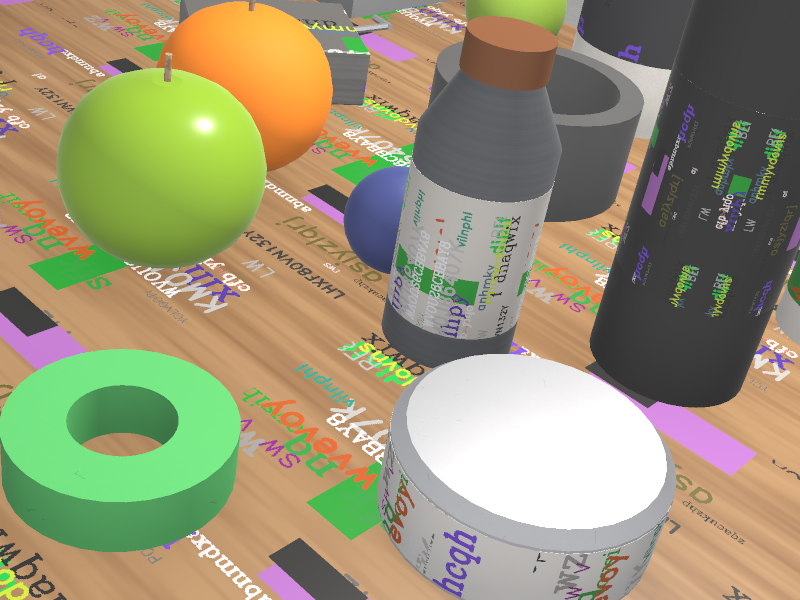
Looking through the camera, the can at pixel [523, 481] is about 31.3 centimeters away.
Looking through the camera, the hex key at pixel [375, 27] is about 68.2 centimeters away.
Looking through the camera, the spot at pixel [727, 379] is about 41.2 centimeters away.
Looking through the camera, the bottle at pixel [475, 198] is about 37.1 centimeters away.
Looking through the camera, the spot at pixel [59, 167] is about 40.9 centimeters away.
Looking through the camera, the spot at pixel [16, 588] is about 30.0 centimeters away.
